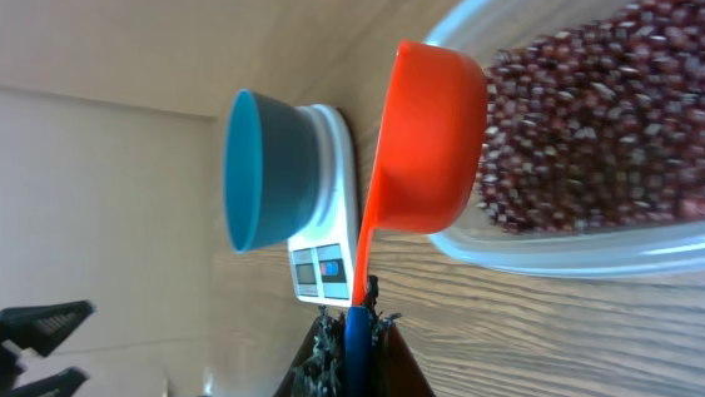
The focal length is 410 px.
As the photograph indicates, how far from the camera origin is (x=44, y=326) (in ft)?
1.41

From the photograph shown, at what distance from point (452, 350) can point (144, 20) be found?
2.267ft

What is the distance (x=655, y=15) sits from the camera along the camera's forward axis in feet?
0.50

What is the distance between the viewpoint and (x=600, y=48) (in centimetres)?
16.7

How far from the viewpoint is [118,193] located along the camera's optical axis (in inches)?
41.74

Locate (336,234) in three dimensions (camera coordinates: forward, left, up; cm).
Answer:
(40.2, 1.6, -3.6)

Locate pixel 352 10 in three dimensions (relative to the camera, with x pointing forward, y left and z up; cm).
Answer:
(43.4, 0.0, 20.3)

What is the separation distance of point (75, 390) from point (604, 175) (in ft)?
1.43

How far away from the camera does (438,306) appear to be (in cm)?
29.9

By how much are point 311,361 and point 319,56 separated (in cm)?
48.5

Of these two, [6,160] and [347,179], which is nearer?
[347,179]

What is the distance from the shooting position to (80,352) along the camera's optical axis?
1.01 metres

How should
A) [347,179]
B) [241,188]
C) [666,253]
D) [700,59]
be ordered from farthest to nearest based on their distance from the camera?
[241,188]
[347,179]
[700,59]
[666,253]

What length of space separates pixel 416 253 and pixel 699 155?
208mm

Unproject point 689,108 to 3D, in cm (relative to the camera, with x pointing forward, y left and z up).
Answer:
(14.6, -12.6, 3.4)

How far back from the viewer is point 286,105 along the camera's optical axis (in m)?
0.40

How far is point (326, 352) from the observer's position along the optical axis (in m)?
0.07

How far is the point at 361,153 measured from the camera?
16.05 inches

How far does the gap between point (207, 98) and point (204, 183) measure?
28.5 centimetres

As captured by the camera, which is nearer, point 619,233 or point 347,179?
point 619,233

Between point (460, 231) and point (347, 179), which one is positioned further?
point (347, 179)

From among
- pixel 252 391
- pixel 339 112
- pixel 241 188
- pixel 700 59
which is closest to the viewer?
pixel 700 59

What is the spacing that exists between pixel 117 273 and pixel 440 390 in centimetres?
101.0
